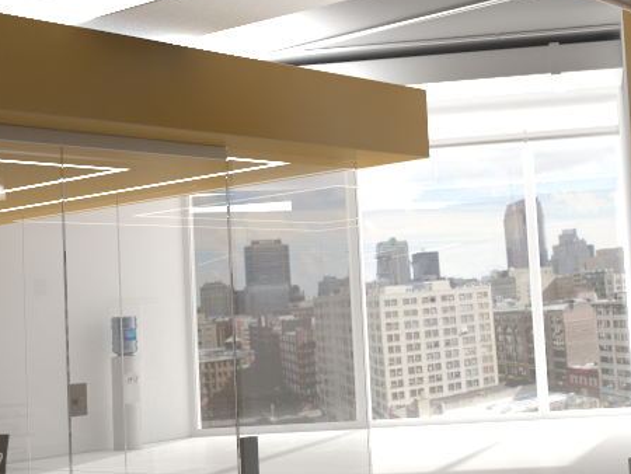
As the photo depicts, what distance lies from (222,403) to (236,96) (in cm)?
264

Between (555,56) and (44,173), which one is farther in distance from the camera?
(555,56)

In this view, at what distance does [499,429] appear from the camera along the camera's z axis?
708 inches

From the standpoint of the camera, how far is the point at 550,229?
19338 mm

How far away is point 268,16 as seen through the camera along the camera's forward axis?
959cm

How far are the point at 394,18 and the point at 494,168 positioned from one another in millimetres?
8215

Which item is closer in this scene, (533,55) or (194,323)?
(194,323)

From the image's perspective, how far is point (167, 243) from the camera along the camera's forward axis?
34.9 feet

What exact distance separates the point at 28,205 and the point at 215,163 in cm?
194

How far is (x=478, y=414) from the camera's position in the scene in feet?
63.8

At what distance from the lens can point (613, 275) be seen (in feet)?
62.5

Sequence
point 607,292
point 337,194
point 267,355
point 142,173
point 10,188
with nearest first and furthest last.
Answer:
point 10,188, point 142,173, point 267,355, point 337,194, point 607,292

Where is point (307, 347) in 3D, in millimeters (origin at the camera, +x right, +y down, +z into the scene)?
(-64, 1028, 11744)

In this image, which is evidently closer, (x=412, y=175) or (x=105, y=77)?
(x=105, y=77)

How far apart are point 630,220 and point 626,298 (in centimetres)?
548

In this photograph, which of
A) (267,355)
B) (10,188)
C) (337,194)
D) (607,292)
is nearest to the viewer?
(10,188)

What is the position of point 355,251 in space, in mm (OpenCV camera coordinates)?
(399, 145, 12345)

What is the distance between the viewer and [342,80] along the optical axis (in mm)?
11671

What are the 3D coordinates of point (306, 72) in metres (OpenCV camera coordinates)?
(-0.08, -1.49, 11.32)

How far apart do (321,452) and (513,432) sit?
6.32 metres

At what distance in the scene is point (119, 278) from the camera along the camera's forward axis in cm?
1026

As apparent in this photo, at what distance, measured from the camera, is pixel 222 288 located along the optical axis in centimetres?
1105

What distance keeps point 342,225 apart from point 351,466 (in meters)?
2.33
